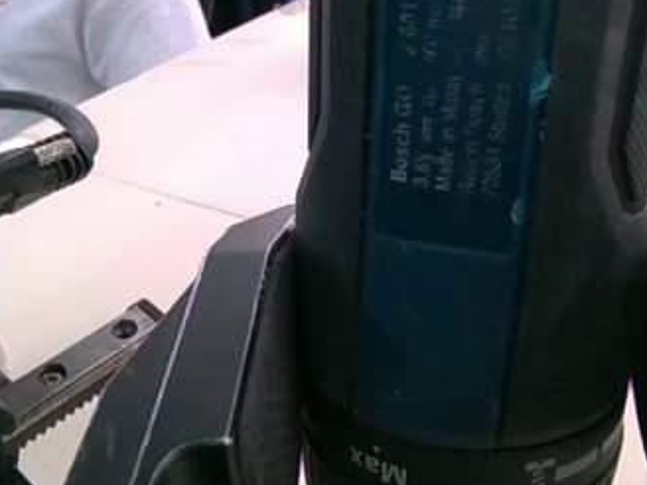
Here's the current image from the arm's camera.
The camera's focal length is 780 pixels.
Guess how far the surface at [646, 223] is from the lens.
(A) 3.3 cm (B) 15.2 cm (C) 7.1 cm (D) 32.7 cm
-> (C)
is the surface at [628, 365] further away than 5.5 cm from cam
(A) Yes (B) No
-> (A)
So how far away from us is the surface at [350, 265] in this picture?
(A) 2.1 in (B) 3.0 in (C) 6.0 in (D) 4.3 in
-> (B)
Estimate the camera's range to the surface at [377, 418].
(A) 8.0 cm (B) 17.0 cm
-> (A)
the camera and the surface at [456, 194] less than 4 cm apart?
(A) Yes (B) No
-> (B)
